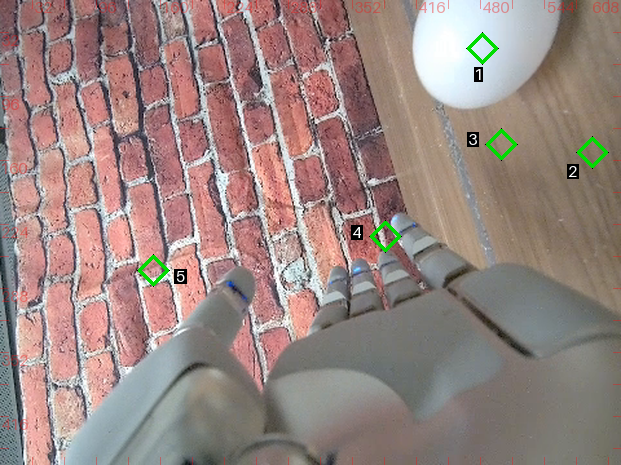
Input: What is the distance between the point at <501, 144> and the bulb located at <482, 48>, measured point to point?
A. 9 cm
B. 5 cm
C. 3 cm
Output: A
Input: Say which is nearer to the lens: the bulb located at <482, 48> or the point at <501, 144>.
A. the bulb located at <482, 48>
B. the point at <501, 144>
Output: A
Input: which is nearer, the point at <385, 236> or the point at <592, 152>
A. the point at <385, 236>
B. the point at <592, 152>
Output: B
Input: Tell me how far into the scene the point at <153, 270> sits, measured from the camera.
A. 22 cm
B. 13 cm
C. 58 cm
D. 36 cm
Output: C
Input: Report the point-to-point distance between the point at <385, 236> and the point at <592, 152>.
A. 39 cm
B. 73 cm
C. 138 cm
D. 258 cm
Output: A
